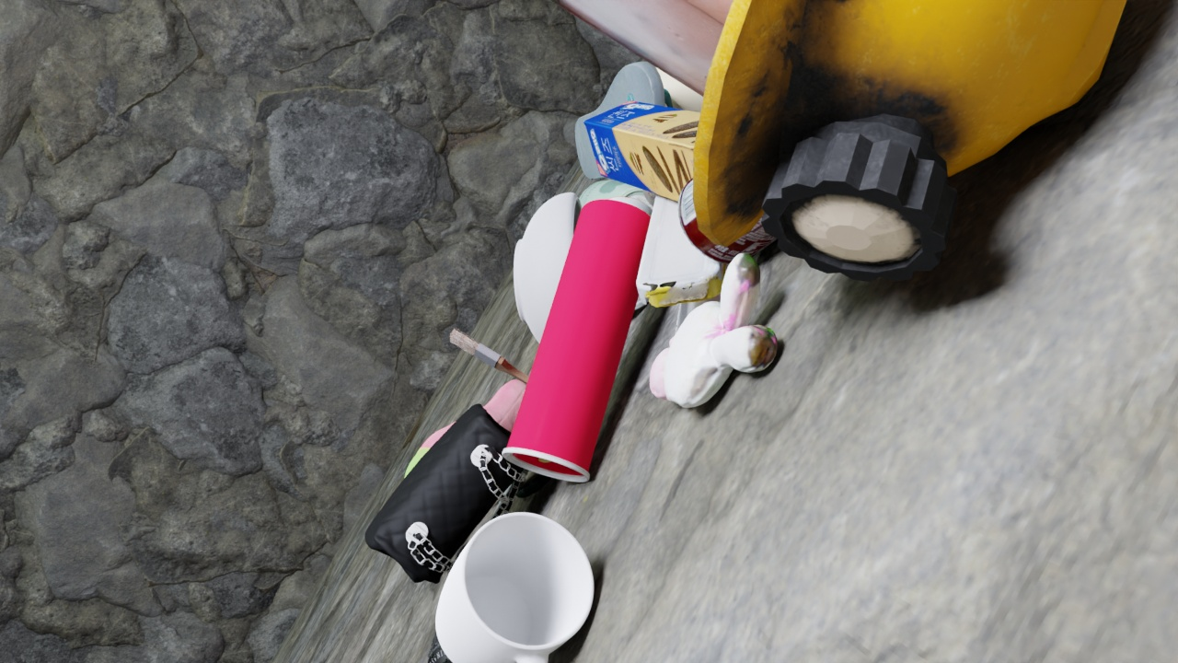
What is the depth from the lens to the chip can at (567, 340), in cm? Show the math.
Edges: (629, 203), (544, 474)
Actual size parallel to the image plane ≈ 22.8 cm
Size in the image = √((629 − 544)² + (474 − 203)²) = 284 px
Focal length ≈ 840 px
Distance from the camera = focal length × actual size / size in the image = 840 × 22.8 / 284 = 67.4 cm
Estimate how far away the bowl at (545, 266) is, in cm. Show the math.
Edges: (574, 193), (531, 333)
Actual size parallel to the image plane ≈ 15.3 cm
Size in the image = √((574 − 531)² + (333 − 193)²) = 146 px
Distance from the camera = focal length × actual size / size in the image = 840 × 15.3 / 146 = 88.0 cm
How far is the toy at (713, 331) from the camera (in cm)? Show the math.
Edges: (759, 268), (654, 396)
Actual size parallel to the image plane ≈ 10.1 cm
Size in the image = √((759 − 654)² + (396 − 268)²) = 166 px
Distance from the camera = focal length × actual size / size in the image = 840 × 10.1 / 166 = 51.1 cm
